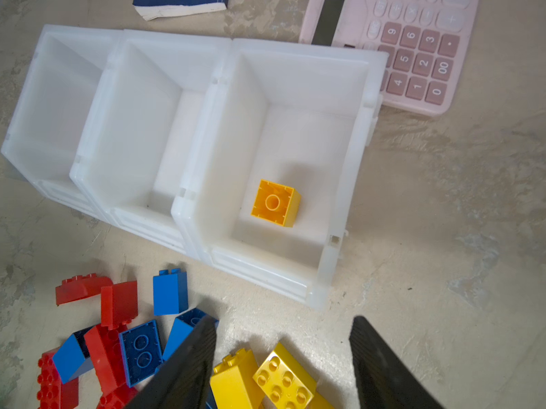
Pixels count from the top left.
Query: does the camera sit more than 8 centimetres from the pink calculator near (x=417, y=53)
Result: yes
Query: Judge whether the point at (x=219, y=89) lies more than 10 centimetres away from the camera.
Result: yes
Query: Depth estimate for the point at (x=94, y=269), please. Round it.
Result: 31 centimetres
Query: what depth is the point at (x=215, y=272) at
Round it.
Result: 26 centimetres
